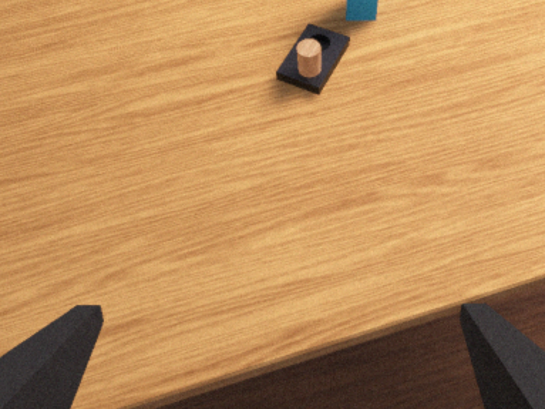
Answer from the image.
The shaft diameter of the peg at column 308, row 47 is 0.8 inches.
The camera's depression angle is 64°.
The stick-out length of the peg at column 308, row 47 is 1.0 inches.
